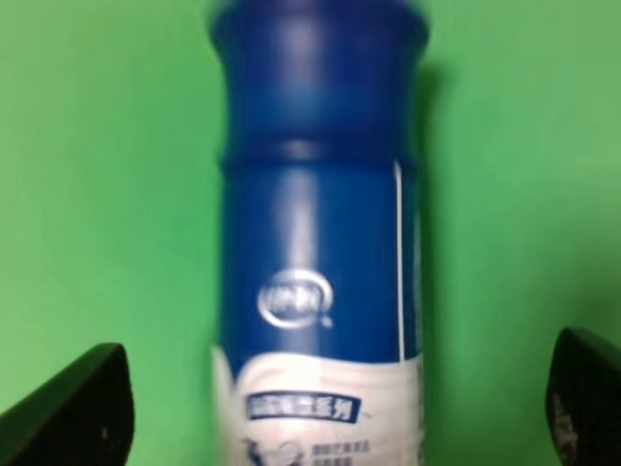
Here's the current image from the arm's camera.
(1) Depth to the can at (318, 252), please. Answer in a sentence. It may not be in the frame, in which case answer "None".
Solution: Along the camera's viewing axis, the can at (318, 252) is 122 mm out.
